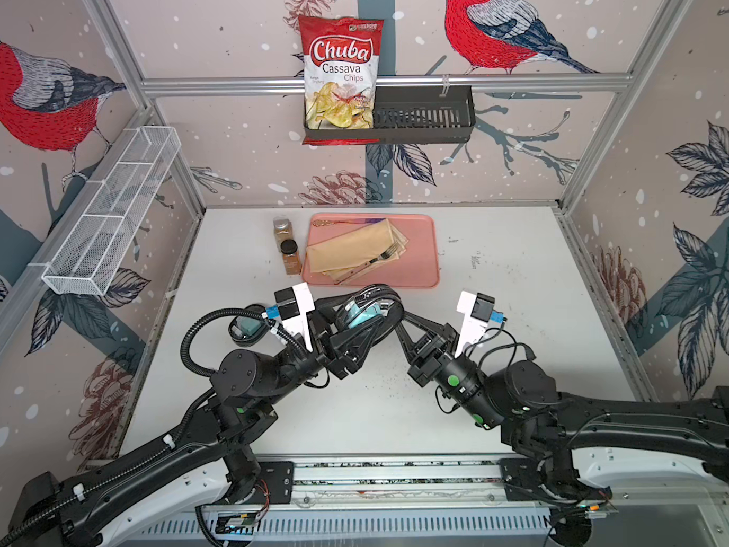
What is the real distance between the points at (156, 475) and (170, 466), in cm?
1.6
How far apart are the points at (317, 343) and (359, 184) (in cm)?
75.7
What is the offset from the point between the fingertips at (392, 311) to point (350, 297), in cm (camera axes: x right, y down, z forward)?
-6.3, -2.0, 0.8
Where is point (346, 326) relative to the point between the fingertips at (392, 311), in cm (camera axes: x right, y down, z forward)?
-6.8, 1.2, -4.3
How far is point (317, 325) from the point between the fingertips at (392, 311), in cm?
11.3
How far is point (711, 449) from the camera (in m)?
0.43
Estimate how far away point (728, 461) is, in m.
0.42
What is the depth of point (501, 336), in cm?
51.7
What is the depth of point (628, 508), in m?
0.73
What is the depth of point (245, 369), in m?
0.48
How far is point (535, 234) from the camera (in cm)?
116.0
